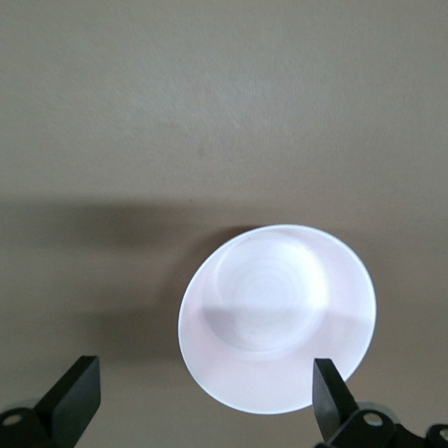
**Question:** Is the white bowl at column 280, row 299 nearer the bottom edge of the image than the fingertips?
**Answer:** no

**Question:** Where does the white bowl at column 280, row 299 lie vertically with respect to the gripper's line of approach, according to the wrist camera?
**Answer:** 0.004 m up

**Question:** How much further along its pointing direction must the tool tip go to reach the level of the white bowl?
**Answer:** 0.091 m

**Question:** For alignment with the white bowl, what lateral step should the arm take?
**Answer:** 0.045 m to the right

